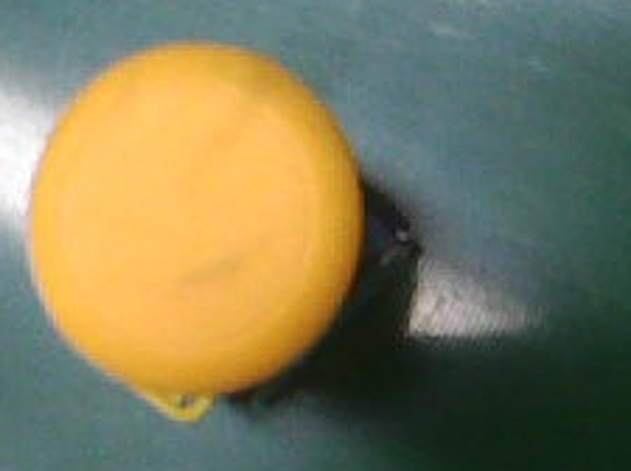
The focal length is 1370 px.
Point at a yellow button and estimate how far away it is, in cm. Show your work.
Position in the image: (197, 192)
Opposite edges: (72, 344), (318, 98)
Size in pixels = √((318 - 72)² + (344 - 98)²) = 348 px
Physical size ≈ 3.7 cm
Depth = focal length × physical size / size in pixels = 1370 × 3.7 / 348 = 14.6 cm
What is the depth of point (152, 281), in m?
0.14
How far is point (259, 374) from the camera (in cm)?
14.6
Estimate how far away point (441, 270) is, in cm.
21.4
